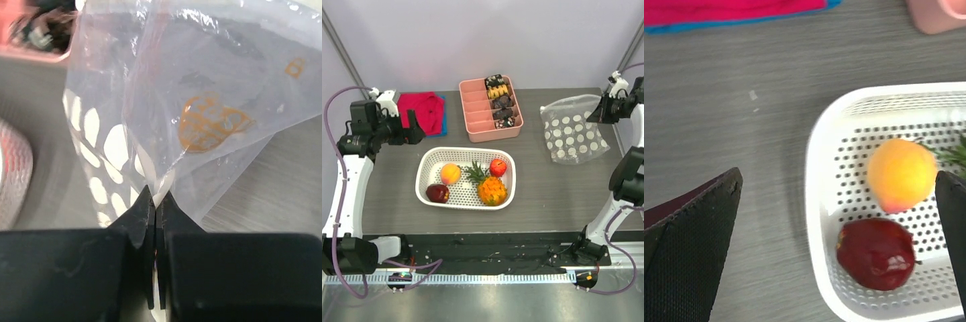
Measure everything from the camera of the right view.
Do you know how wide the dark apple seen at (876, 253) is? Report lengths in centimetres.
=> 8.3 centimetres.
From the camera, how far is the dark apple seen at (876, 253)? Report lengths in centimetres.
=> 32.6 centimetres.
